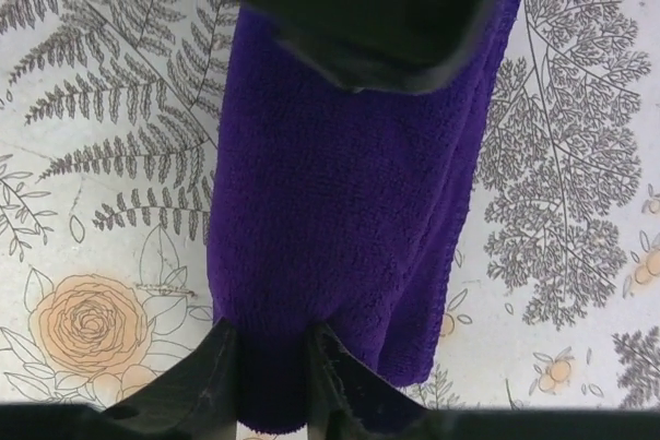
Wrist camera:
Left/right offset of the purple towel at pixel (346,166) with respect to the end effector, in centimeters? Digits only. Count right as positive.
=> 1.9
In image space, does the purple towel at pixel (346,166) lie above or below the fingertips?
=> above
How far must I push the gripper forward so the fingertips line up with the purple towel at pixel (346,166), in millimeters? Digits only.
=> 15
